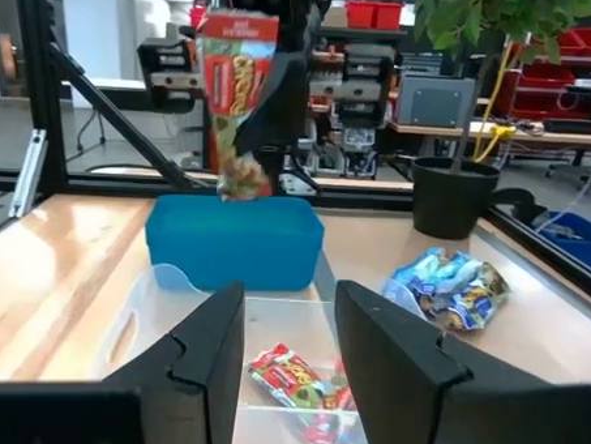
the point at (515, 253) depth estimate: 22.7 in.
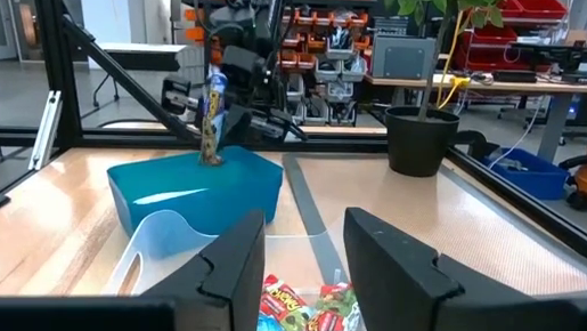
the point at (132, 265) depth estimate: 13.8 in.
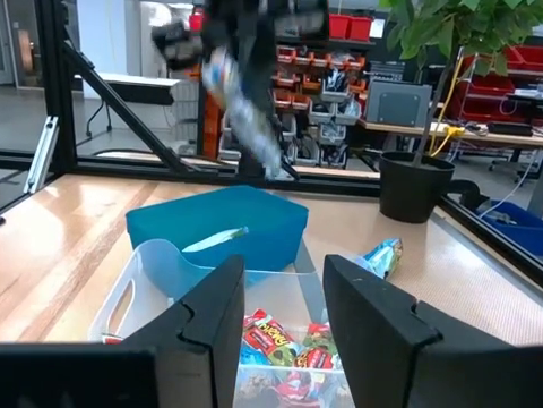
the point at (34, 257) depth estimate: 15.7 in.
